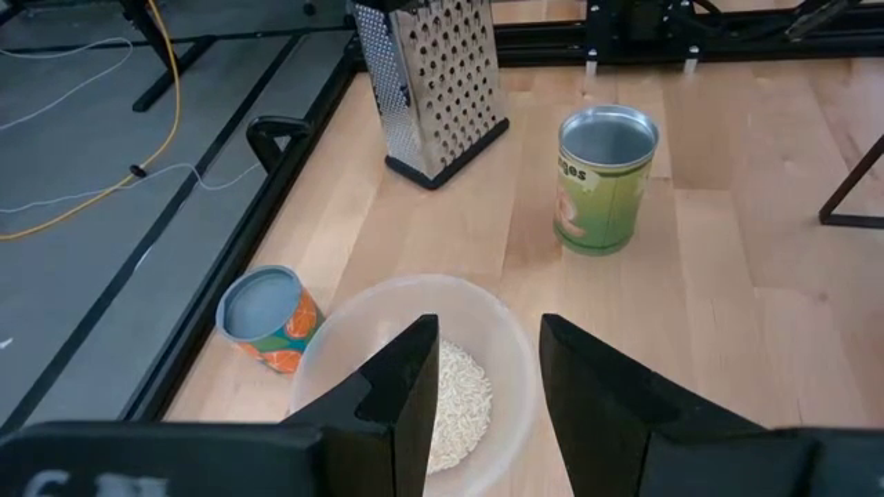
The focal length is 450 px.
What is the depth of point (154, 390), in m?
0.342
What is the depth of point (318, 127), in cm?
53.2
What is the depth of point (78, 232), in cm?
189.0
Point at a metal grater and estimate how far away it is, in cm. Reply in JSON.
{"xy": [431, 83], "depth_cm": 38.5}
